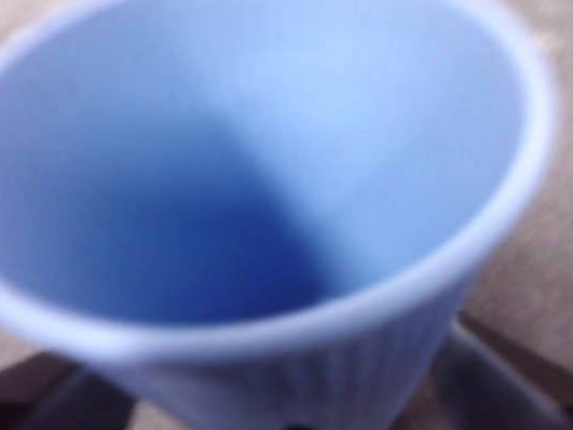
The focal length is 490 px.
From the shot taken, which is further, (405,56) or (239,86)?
(239,86)

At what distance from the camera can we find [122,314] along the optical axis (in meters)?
0.099

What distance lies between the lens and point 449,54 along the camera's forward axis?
8.1 centimetres

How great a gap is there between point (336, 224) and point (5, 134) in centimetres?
8.2

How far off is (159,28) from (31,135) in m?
0.033

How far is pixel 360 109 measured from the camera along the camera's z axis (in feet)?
0.347

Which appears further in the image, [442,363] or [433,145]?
[442,363]

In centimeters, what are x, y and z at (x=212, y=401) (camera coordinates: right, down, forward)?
(-0.9, 2.4, 6.2)

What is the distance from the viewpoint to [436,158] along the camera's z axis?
0.091 m

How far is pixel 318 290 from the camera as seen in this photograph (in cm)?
15.3

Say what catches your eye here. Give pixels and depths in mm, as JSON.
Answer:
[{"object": "cup", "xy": [251, 159], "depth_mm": 125}]

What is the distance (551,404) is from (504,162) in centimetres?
4.4

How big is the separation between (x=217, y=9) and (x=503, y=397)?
9.4cm

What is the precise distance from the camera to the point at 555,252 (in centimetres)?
16.5

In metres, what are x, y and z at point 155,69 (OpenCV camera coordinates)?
(-0.027, -0.030, 0.101)

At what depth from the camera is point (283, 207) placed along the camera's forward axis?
136mm

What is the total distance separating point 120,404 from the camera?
0.107 meters
